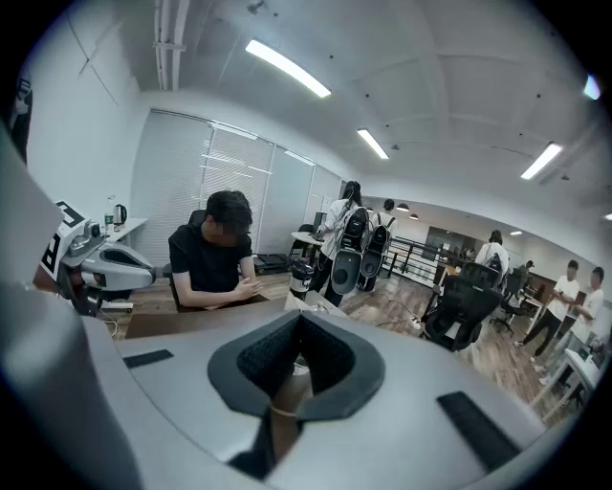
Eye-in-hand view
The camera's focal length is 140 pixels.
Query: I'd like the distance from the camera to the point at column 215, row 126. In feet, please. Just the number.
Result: 5.7
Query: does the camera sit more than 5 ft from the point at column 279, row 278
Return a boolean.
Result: True
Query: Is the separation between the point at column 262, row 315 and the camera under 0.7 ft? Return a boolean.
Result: False
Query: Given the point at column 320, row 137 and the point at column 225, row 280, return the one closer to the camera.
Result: point at column 225, row 280
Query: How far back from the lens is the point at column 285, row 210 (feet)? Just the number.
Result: 9.9
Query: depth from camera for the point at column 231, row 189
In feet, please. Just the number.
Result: 7.3
